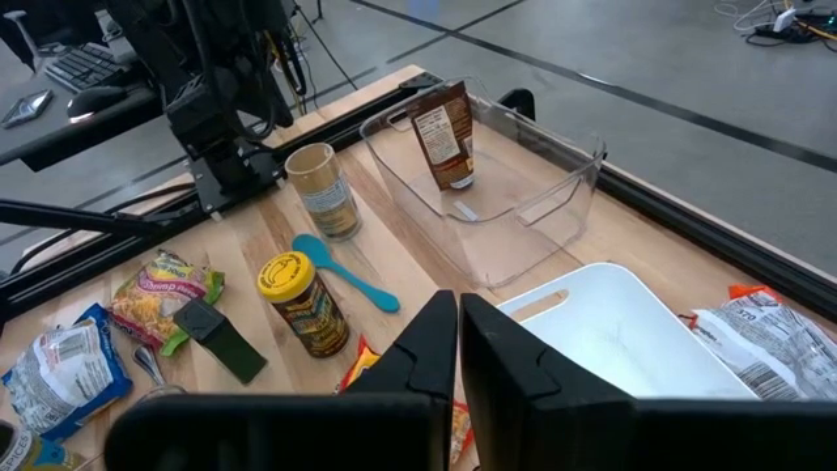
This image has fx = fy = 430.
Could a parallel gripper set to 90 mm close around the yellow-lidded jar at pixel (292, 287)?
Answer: yes
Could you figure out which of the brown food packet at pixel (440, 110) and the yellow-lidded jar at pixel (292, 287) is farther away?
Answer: the brown food packet
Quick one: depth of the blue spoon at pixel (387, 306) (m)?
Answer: 0.449 m
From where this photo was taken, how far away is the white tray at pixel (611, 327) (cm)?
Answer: 36.3 cm
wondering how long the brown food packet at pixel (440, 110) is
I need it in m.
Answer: 0.131 m
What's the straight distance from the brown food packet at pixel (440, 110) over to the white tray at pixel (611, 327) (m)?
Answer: 0.309 m
